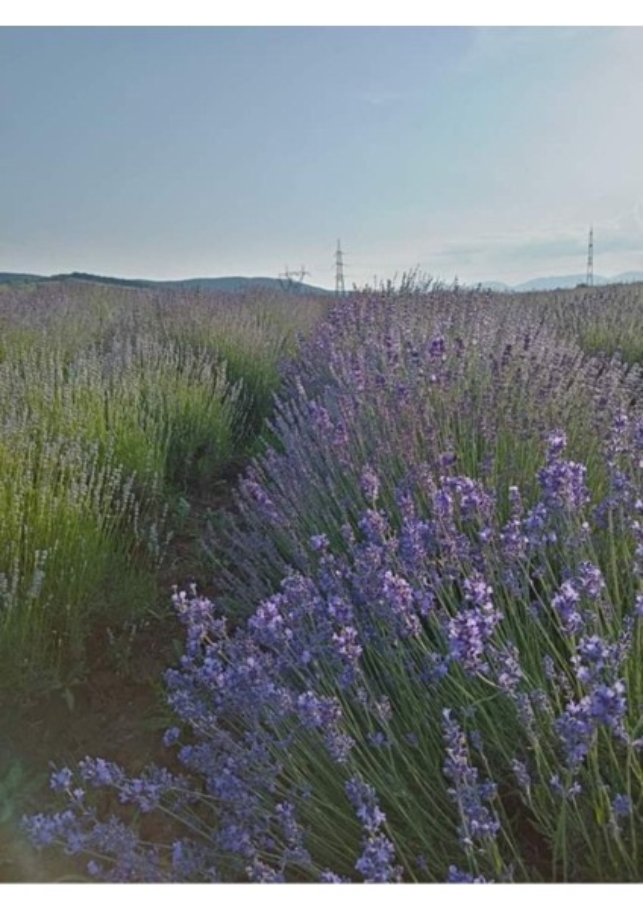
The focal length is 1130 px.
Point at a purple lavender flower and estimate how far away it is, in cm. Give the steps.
Position in the image: (467, 787)
Endpoints: (445, 710), (483, 839)
Size in pixels = √((483 - 445)² + (839 - 710)²) = 134 px
Real size ≈ 7.5 cm
Depth = focal length × real size / size in pixels = 1130 × 7.5 / 134 = 63.2 cm
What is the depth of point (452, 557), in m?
0.795
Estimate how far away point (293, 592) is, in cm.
80.2
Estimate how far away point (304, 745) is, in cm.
75.4
